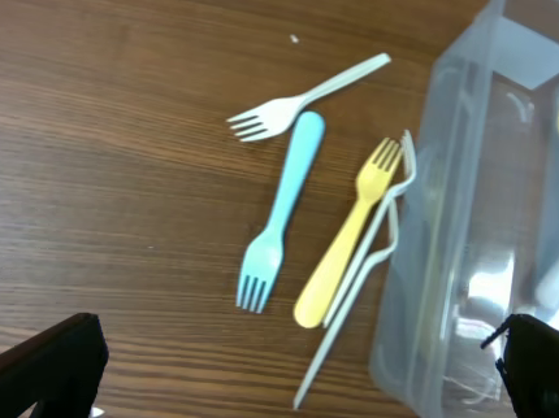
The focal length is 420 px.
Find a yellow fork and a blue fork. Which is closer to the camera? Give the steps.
Yellow fork: at (376, 173), depth: about 33.9 cm
Blue fork: at (263, 255), depth: about 29.7 cm
Comparison: 29.7 < 33.9
Answer: blue fork
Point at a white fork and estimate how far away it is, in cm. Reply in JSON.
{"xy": [263, 121], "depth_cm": 32.5}
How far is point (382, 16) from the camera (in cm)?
38.6
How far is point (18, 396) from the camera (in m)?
0.069
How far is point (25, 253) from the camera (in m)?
0.261
